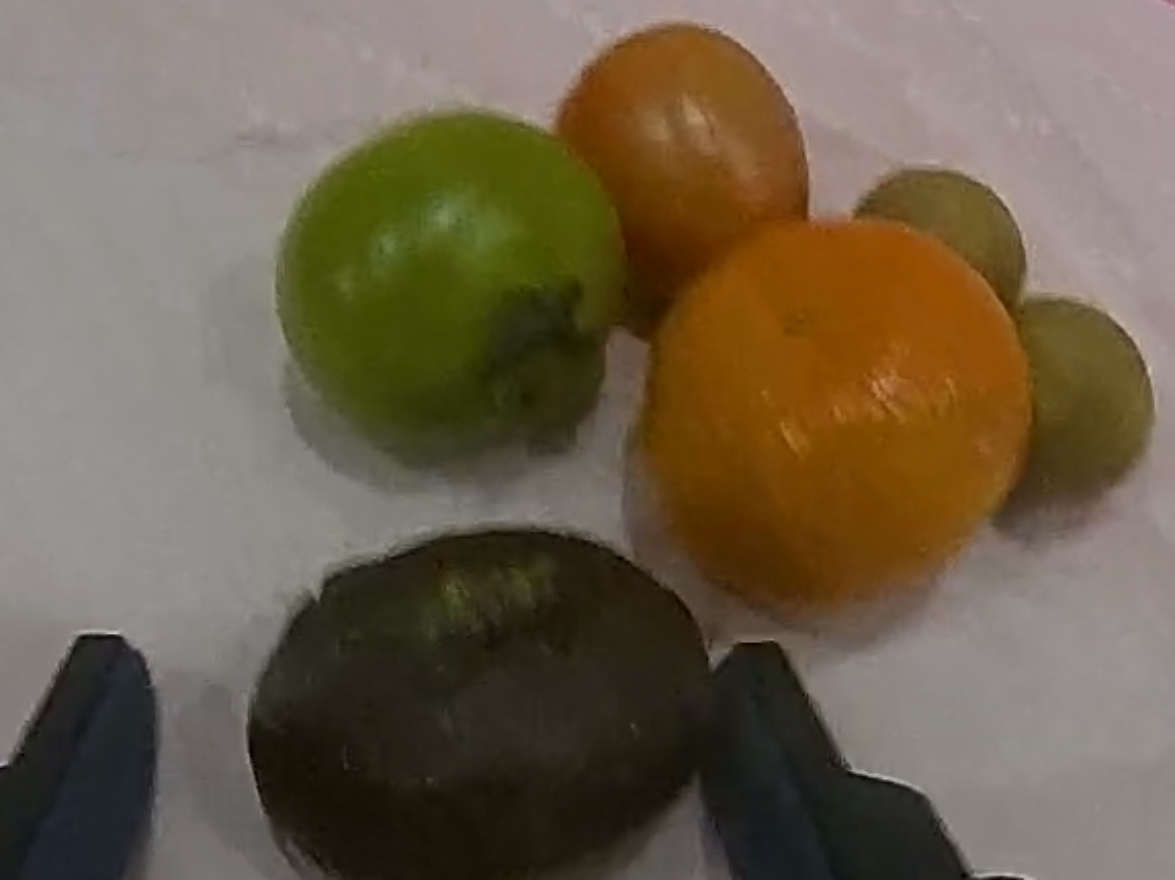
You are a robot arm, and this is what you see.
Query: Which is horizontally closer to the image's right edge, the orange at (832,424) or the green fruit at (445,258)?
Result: the orange
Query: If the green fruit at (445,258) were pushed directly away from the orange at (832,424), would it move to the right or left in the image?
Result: left
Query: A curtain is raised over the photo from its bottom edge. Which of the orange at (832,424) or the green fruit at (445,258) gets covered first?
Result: the orange
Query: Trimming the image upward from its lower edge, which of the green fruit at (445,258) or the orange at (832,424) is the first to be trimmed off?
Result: the orange
